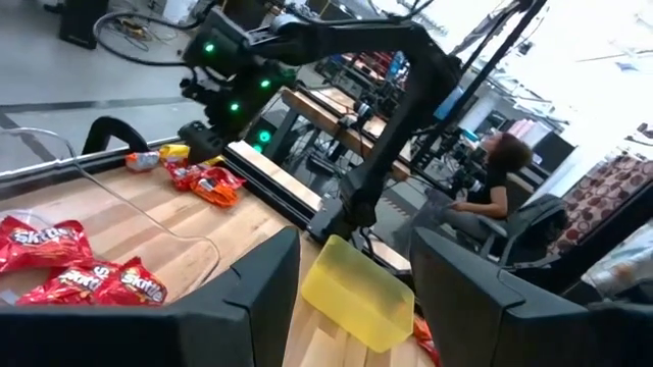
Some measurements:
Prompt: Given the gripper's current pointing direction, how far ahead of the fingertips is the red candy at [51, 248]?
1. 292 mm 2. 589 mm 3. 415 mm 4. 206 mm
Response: 4

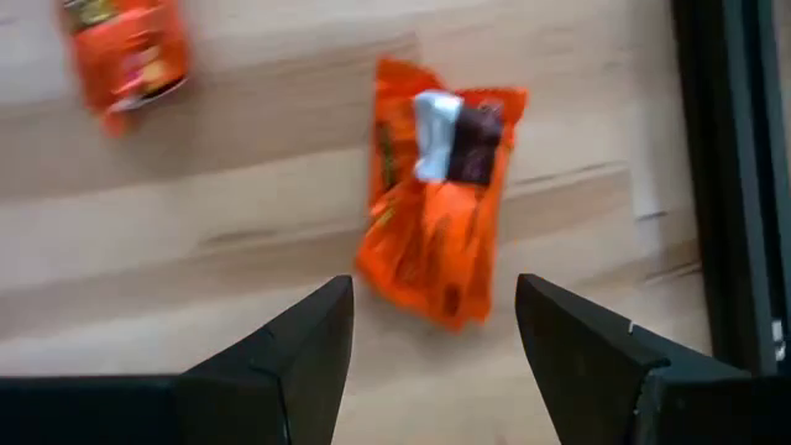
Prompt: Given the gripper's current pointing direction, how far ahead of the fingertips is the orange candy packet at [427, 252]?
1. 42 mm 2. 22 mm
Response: 2

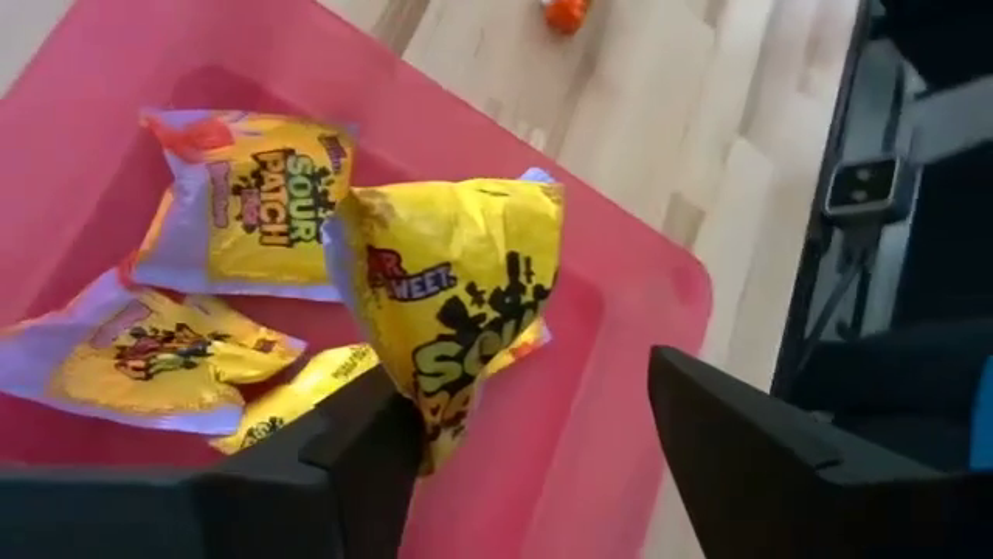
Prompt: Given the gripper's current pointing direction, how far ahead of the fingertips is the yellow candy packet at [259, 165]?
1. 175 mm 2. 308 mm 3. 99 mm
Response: 3

